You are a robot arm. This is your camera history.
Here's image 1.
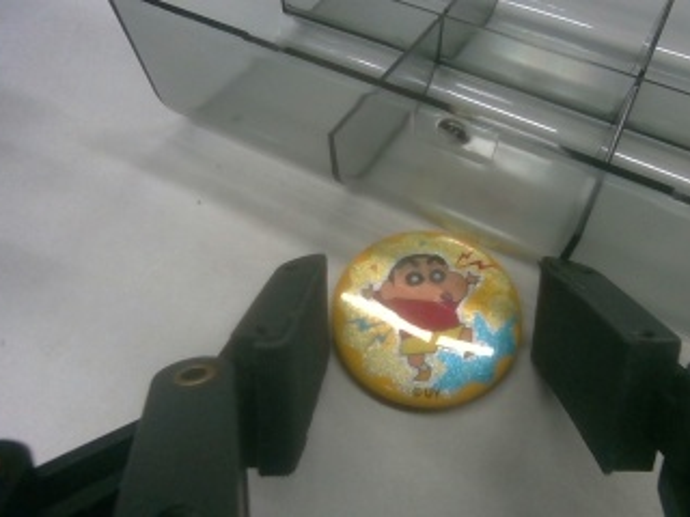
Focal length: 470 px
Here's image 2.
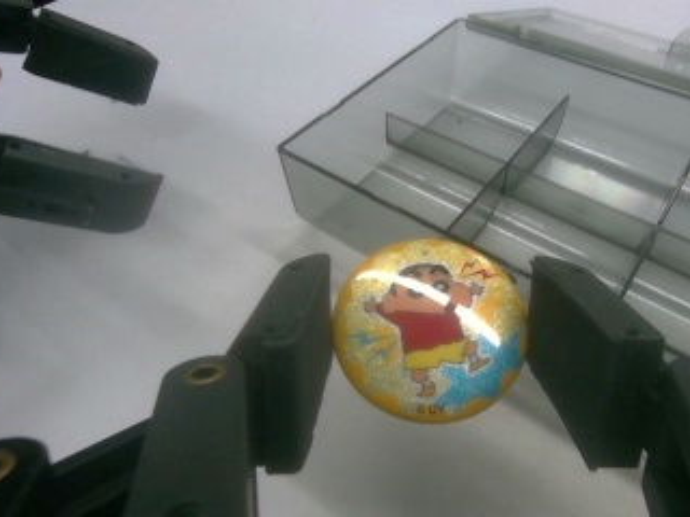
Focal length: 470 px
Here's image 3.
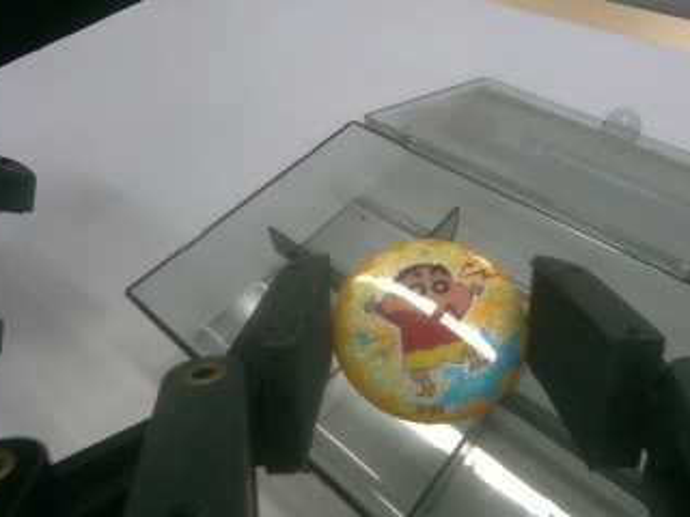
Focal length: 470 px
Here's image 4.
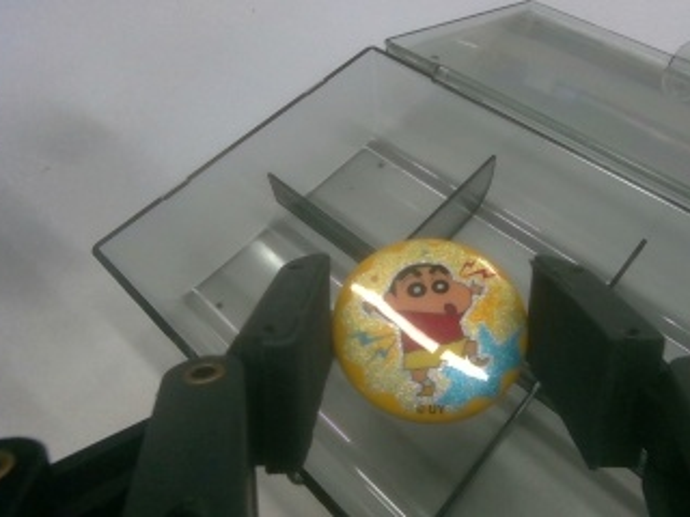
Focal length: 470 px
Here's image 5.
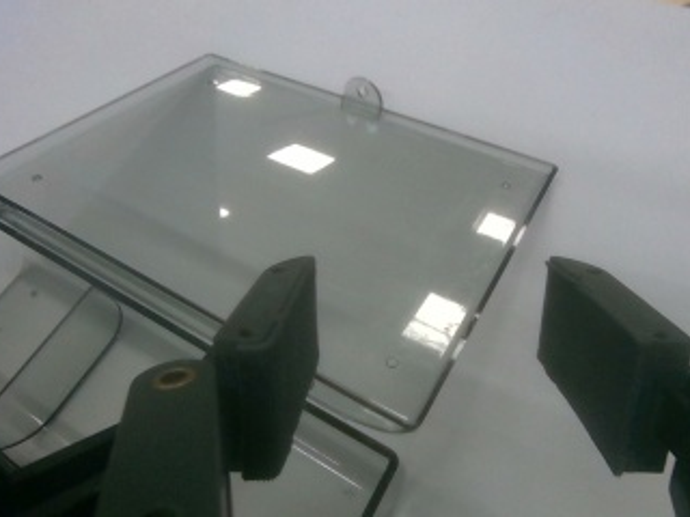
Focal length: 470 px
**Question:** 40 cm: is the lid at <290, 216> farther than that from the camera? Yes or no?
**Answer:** no

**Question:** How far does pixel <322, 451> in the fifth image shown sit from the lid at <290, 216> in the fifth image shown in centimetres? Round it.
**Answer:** approximately 9 cm

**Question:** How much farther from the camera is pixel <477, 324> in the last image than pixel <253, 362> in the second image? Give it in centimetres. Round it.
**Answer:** 9 cm

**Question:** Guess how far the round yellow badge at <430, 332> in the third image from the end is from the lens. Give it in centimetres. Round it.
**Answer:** approximately 9 cm

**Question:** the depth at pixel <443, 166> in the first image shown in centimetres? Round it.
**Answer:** approximately 10 cm

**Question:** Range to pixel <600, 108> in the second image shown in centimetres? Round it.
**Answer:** approximately 20 cm

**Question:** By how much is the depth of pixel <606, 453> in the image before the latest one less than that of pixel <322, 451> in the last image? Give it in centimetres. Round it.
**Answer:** 9 cm

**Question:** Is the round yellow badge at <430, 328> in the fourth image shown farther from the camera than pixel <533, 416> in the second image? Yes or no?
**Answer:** no

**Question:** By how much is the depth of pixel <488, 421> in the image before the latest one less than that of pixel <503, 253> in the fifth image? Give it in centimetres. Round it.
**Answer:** 3 cm

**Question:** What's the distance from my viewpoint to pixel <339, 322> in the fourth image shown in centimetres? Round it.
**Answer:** approximately 9 cm

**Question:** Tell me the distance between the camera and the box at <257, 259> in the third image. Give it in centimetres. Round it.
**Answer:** approximately 22 cm

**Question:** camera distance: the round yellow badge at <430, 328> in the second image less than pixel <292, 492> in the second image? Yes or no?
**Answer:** yes

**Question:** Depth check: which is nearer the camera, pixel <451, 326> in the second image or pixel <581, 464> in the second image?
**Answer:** pixel <451, 326> in the second image

